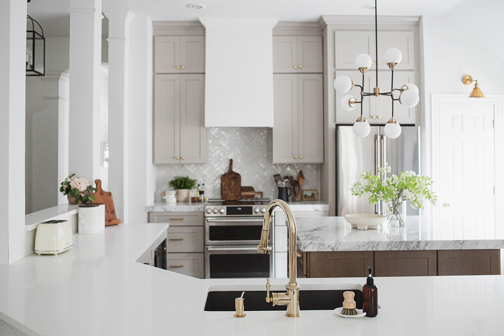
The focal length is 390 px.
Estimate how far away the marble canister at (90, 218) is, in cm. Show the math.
Edge pixels: (91, 203), (91, 233)
Actual size ≈ 19.8 cm
Size in pixels = 233 - 203 = 30 px
Depth = focal length × actual size / size in pixels = 390 × 19.8 / 30 = 257.4 cm
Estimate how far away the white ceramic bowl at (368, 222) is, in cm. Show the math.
Edge pixels: (344, 218), (386, 218)
Actual size ≈ 29.0 cm
Size in pixels = 386 - 344 = 42 px
Depth = focal length × actual size / size in pixels = 390 × 29.0 / 42 = 269.3 cm
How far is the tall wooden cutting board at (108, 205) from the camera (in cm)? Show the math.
Edge pixels: (97, 179), (111, 225)
Actual size ≈ 35.4 cm
Size in pixels = √((111 - 97)² + (225 - 179)²) = 48 px
Depth = focal length × actual size / size in pixels = 390 × 35.4 / 48 = 287.6 cm
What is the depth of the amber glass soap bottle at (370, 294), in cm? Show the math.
Edge pixels: (369, 266), (370, 317)
Actual size ≈ 15.7 cm
Size in pixels = √((370 - 369)² + (317 - 266)²) = 51 px
Depth = focal length × actual size / size in pixels = 390 × 15.7 / 51 = 120.1 cm
